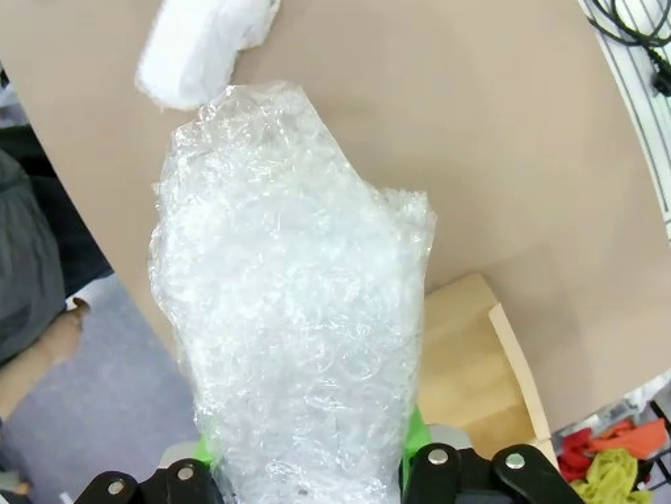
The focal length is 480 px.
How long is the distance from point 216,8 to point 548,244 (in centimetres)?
40.1

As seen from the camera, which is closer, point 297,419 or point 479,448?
point 297,419

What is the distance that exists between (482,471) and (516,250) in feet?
1.379

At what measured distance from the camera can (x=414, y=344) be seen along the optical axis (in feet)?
0.342

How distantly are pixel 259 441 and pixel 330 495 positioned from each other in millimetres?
24

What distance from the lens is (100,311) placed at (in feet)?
5.294

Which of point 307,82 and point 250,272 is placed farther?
point 307,82

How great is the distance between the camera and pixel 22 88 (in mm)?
465

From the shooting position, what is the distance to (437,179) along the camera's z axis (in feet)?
1.541

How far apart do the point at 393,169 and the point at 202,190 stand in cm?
38.6

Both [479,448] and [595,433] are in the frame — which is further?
[595,433]

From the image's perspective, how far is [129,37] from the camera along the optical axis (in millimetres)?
445

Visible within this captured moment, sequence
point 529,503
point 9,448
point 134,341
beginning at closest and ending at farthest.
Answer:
point 529,503 < point 134,341 < point 9,448

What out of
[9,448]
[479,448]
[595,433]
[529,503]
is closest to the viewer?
[529,503]

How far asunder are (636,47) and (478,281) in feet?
1.355

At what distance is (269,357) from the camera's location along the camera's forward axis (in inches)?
3.98

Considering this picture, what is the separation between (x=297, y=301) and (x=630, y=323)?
0.548 m

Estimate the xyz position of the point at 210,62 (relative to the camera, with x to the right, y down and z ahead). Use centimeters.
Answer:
(-10.9, -16.9, 39.1)

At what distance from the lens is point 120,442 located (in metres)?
1.803

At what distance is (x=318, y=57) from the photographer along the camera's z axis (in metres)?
0.443

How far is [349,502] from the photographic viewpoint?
0.364 feet

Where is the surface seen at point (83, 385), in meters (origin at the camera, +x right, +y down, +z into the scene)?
(-1.039, 0.546, 1.728)

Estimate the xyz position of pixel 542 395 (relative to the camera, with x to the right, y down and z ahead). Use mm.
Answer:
(259, 175, 536)
